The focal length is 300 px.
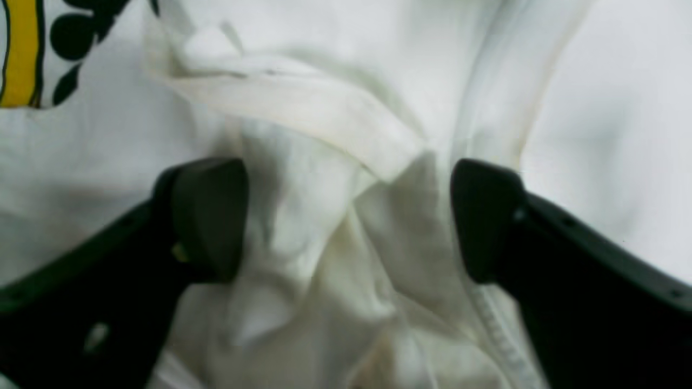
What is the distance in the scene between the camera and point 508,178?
70 mm
